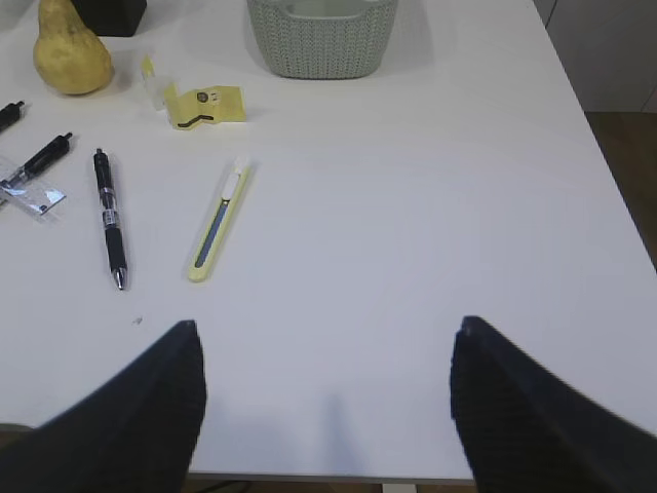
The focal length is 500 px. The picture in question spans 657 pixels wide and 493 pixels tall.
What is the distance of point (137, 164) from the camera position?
448 mm

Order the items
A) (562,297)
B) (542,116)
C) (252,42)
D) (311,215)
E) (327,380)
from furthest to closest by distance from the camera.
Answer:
1. (252,42)
2. (542,116)
3. (311,215)
4. (562,297)
5. (327,380)

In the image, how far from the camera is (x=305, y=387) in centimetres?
33.0

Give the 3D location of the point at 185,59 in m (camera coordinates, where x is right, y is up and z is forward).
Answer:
(-0.157, 0.182, 0.548)

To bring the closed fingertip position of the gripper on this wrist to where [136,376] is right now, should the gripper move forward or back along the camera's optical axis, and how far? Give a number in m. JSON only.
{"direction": "back", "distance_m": 0.031}

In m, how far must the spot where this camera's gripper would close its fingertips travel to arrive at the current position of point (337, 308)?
0.246

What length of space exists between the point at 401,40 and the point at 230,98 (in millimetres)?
226

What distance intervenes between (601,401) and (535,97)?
31.1 centimetres

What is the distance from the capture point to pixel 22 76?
52.2 cm

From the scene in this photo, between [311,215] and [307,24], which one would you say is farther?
[307,24]

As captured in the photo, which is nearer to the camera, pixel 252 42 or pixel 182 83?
pixel 182 83

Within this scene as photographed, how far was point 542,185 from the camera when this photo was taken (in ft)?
1.452

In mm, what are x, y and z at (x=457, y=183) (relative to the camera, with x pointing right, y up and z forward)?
(111, 39, 442)

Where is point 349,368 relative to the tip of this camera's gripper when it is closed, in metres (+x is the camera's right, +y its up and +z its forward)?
(0.014, -0.069, 0.217)

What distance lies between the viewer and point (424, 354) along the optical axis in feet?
1.133

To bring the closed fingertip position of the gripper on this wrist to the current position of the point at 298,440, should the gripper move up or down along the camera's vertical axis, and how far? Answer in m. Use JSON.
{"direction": "down", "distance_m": 0.105}

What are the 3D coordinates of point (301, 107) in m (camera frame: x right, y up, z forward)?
(-0.029, 0.120, 0.502)

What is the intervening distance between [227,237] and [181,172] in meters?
0.086

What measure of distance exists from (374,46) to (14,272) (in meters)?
0.369

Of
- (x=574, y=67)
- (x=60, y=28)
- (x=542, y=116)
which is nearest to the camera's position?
(x=60, y=28)

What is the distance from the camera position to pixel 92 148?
46.0 cm

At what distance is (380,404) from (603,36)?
1.393m

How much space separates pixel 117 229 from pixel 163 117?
0.144 meters

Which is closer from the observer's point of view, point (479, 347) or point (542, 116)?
point (479, 347)

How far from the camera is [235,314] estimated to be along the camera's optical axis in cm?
36.0

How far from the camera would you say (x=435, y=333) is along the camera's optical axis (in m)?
0.355

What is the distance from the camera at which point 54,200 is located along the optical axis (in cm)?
42.0
